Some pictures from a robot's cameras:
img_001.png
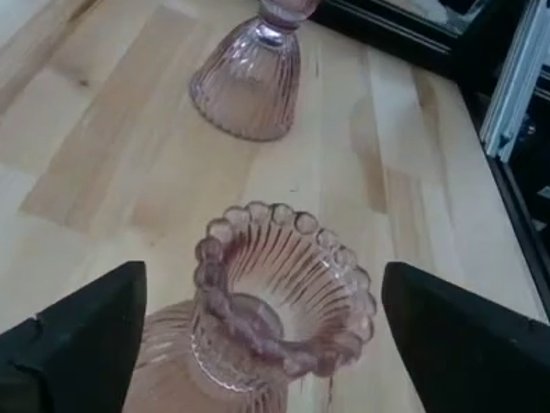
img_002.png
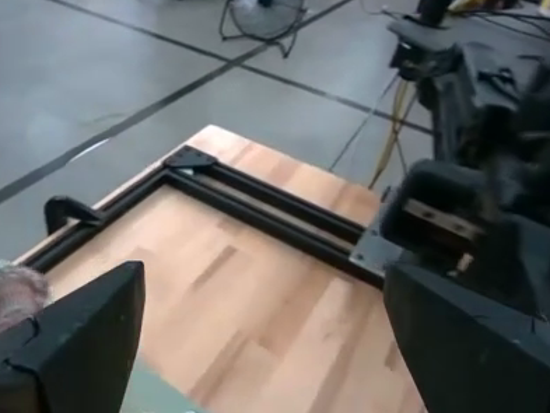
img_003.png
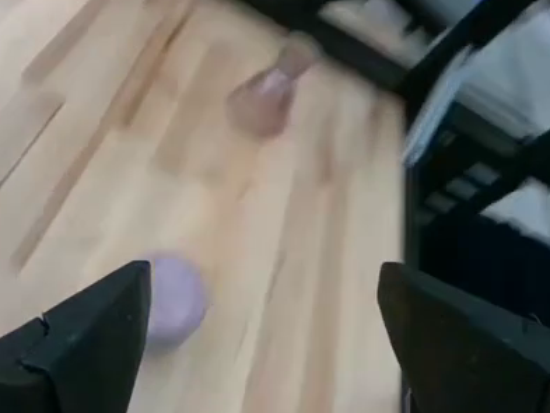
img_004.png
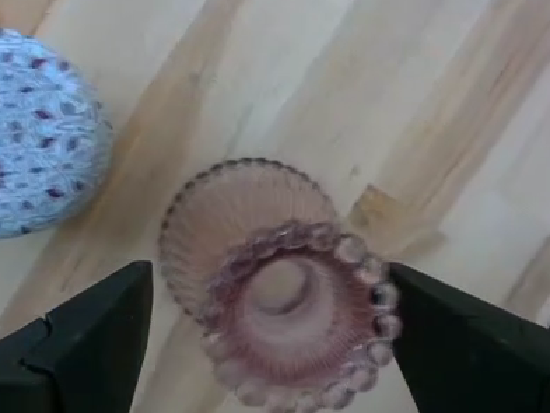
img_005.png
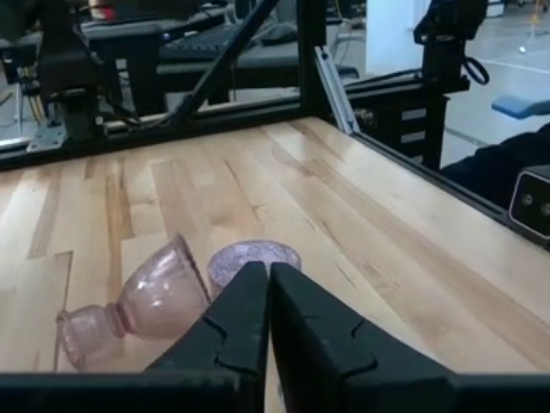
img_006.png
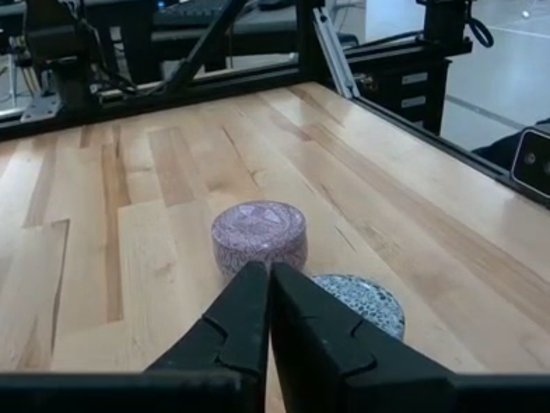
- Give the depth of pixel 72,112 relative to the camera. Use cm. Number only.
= 63.0
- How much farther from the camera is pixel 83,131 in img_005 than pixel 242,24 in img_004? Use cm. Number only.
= 47.5
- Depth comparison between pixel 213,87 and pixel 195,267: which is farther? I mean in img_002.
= pixel 213,87
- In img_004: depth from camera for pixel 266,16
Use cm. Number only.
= 16.9
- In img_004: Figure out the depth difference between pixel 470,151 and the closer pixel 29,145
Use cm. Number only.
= 6.6
